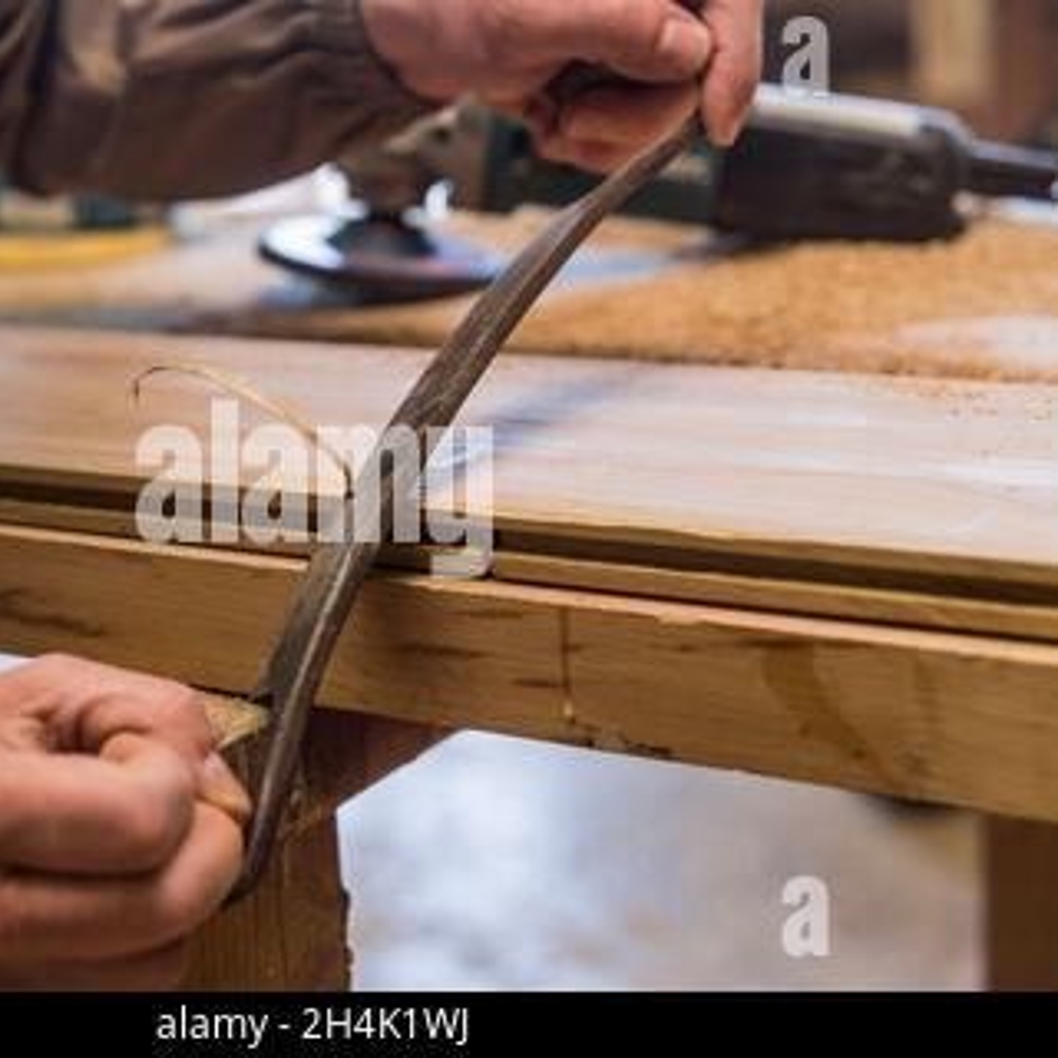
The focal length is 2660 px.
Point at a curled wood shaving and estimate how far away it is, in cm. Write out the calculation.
Location: (259, 401)
Endpoints: (157, 365), (352, 474)
Size in pixels = √((352 - 157)² + (474 - 365)²) = 223 px
Real size ≈ 7.1 cm
Depth = focal length · real size / size in pixels = 2660 · 7.1 / 223 = 84.7 cm
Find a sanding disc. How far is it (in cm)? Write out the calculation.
Location: (378, 256)
Endpoints: (259, 243), (497, 272)
Size in pixels = √((497 - 259)² + (272 - 243)²) = 240 px
Real size ≈ 11.5 cm
Depth = focal length · real size / size in pixels = 2660 · 11.5 / 240 = 127.5 cm
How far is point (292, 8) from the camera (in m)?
1.14
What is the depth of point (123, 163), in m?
1.23
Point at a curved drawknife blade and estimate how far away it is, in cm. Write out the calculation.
Location: (398, 481)
Endpoints: (233, 897), (689, 123)
Size in pixels = √((689 - 233)² + (897 - 123)²) = 898 px
Real size ≈ 27.2 cm
Depth = focal length · real size / size in pixels = 2660 · 27.2 / 898 = 80.6 cm
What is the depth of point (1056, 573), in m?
0.75
